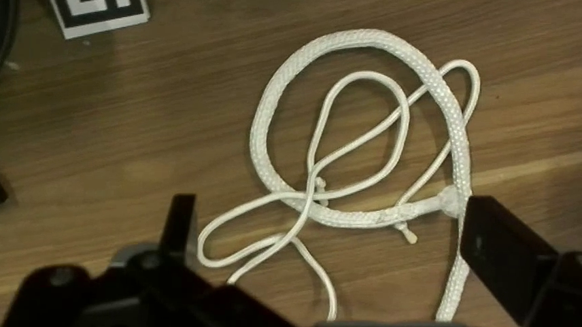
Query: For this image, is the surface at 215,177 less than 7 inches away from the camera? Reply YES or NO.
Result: NO
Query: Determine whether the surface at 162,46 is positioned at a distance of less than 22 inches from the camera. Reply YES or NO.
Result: YES
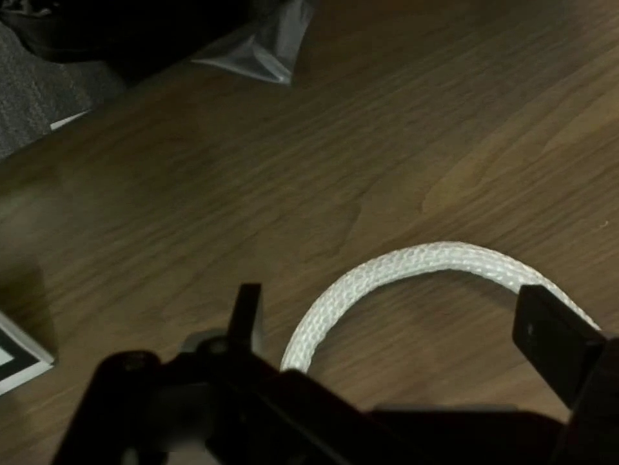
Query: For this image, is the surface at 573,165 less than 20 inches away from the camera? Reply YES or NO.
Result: YES
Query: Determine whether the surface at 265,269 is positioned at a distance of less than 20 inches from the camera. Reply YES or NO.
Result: YES
